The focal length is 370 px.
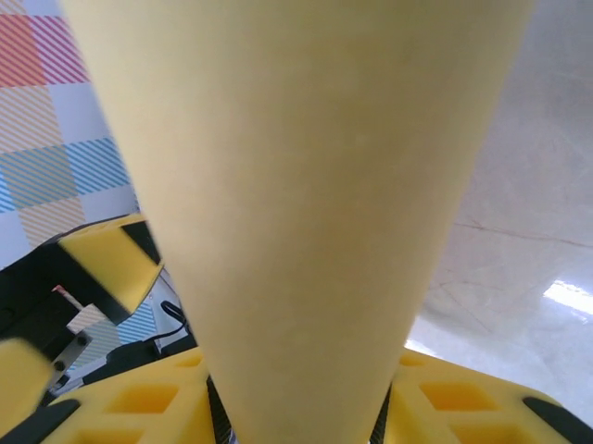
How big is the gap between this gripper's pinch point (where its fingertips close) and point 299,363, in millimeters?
40

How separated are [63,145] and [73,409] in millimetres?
606

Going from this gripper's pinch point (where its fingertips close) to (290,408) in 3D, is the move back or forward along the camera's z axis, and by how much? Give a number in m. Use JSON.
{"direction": "back", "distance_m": 0.031}

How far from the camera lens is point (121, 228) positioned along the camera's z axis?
0.192 m

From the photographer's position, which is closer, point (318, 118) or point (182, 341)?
point (318, 118)

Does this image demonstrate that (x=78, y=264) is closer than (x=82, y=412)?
No

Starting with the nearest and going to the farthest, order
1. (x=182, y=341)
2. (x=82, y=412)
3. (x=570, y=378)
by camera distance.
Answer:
(x=82, y=412)
(x=570, y=378)
(x=182, y=341)

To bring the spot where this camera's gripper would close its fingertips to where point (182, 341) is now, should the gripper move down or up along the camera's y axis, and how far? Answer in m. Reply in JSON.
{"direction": "down", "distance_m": 0.116}

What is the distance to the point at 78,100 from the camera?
545 mm

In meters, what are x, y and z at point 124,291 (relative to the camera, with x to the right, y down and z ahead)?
(-0.096, 0.039, 0.208)

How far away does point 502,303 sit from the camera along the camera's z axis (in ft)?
0.531

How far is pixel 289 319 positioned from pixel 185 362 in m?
0.040

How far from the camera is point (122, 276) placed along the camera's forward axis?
0.204 meters

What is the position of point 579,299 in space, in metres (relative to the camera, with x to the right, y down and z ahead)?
(0.109, 0.029, 0.137)

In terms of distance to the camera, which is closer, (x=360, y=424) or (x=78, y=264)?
(x=360, y=424)

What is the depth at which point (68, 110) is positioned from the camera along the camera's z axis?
1.778ft

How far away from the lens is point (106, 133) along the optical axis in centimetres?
58.7

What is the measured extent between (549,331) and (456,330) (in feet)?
0.144

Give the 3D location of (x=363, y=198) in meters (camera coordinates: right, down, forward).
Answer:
(0.008, -0.003, 0.042)

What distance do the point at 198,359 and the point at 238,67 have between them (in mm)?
65

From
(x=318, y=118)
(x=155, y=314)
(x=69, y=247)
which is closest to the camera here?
(x=318, y=118)

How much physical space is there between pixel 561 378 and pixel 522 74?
12.5 centimetres

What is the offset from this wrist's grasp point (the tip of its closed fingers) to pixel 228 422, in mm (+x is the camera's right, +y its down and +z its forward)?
(-16, 11, -10)

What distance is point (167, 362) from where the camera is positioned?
7.8cm

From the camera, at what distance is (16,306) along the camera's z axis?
181mm

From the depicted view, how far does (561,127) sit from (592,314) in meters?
0.071

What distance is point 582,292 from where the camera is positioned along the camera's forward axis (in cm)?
13.6
